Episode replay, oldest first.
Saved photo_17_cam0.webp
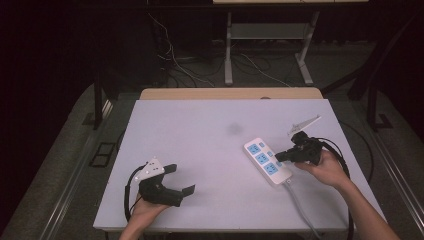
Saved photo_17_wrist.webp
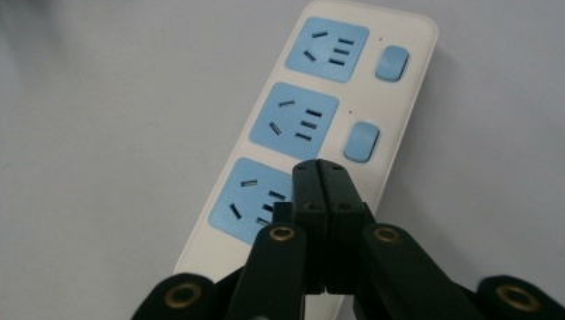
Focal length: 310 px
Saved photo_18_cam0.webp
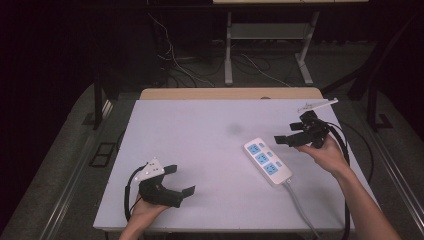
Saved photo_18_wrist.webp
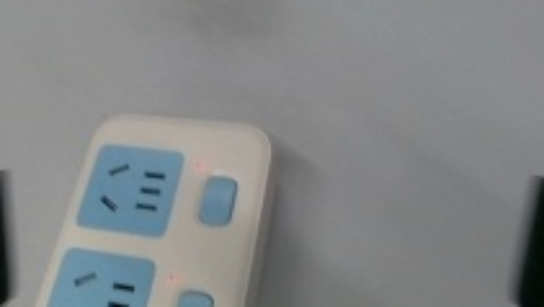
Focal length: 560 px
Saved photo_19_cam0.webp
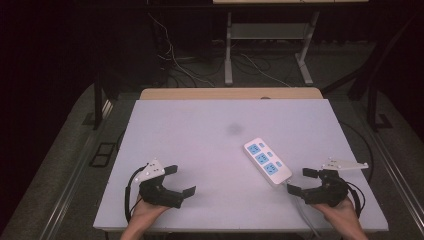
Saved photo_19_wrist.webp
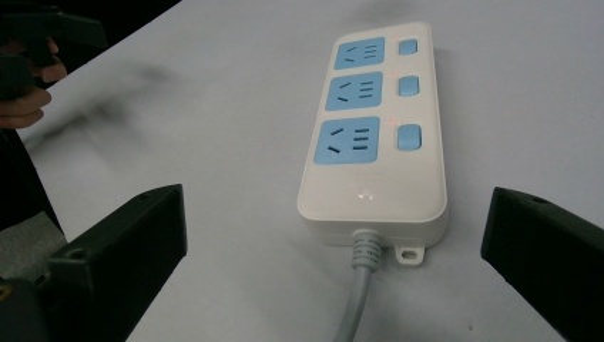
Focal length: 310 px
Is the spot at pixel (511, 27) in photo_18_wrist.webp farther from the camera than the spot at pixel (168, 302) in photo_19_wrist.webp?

Yes

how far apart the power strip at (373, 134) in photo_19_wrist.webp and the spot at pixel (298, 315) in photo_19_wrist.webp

10.1 centimetres

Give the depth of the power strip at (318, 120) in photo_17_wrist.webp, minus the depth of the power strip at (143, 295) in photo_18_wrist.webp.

-4.0 centimetres

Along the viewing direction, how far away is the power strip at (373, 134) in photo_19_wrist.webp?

16.9 centimetres

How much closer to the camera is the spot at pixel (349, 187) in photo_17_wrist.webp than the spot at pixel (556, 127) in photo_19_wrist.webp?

8.5 centimetres

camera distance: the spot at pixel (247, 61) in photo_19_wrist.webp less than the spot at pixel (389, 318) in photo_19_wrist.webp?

No

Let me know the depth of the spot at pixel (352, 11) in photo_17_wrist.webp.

15.7 centimetres

